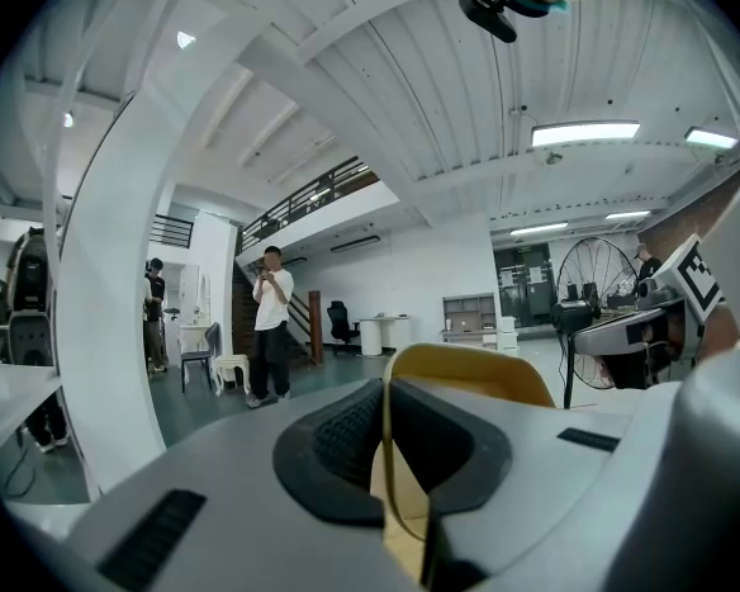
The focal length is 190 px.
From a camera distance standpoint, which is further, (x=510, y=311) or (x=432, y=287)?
(x=510, y=311)

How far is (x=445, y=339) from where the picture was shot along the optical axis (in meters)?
3.132

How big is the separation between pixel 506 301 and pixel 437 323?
112.47 inches

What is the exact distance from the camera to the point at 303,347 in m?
3.459

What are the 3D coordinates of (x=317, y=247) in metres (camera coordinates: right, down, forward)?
(-1.324, -1.201, 4.630)

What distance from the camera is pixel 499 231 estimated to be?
12.078 ft

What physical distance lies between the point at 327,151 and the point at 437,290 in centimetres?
470.2

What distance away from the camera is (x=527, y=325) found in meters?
4.397

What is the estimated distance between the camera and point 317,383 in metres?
2.303

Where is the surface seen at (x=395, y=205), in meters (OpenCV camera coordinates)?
(0.370, -1.307, 2.586)

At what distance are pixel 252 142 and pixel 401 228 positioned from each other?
4.631m

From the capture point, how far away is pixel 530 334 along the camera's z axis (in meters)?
4.395

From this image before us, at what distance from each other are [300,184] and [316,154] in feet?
3.450

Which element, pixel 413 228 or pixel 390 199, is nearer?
pixel 390 199

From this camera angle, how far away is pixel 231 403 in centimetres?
161.1

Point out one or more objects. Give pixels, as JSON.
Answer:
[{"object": "thin yellow-brown wall", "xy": [479, 373]}]

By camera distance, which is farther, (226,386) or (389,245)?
(389,245)

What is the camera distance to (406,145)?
1723 mm
